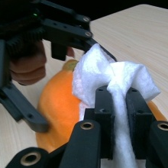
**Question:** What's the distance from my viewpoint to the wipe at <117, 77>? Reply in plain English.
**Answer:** 3.7 in.

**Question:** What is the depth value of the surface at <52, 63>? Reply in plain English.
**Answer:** 15.7 in, roughly.

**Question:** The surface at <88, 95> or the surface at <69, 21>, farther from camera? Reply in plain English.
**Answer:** the surface at <69, 21>

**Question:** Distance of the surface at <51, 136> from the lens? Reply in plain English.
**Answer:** Approximately 4.3 in.

